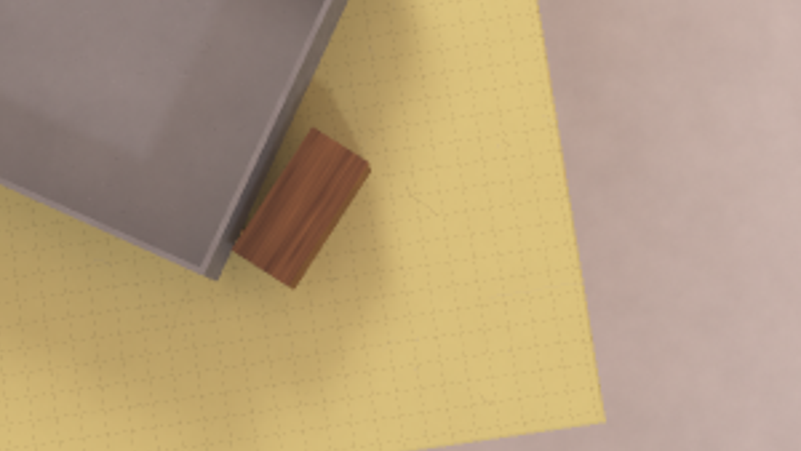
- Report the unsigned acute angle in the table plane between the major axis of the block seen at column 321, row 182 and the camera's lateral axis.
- 57 degrees
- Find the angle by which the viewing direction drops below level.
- 83 degrees
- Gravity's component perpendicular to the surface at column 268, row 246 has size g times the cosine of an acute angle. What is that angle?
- 0 degrees
